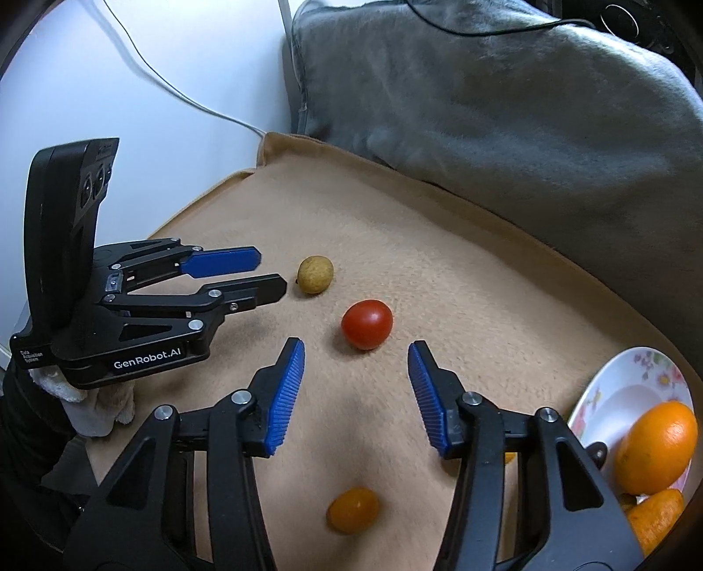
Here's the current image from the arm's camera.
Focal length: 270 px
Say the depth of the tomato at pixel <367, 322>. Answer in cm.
16.0

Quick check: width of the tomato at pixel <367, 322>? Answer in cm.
3.2

